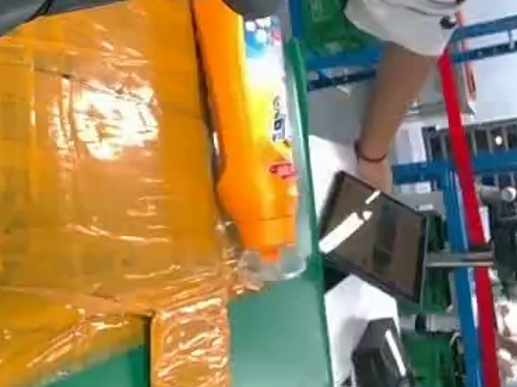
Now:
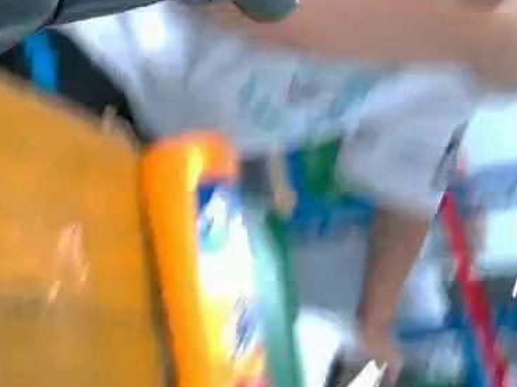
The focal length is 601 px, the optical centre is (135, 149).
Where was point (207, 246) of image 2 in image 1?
[255, 58]
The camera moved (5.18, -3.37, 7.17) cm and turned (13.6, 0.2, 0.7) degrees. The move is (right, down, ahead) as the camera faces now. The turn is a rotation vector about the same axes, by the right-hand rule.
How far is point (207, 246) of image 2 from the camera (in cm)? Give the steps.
Match in image 1: (255, 58)
Lens distortion: small
Without the rotation = (255, 58) rotated by (-13.6, -0.2, -0.7) degrees = (252, 200)
Shift in y = 200 - 246 = -46 px
Pixels from centre = 200 - 149 = 51 px
Depth = (focal length * move down - pixels from centre * move ahead) / shift = (601 * (-3.37) - 51 * 7.17) / (-46) = (-2025.37 - 365.67) / (-46) = -2391.04 / (-46) = 52.0 cm
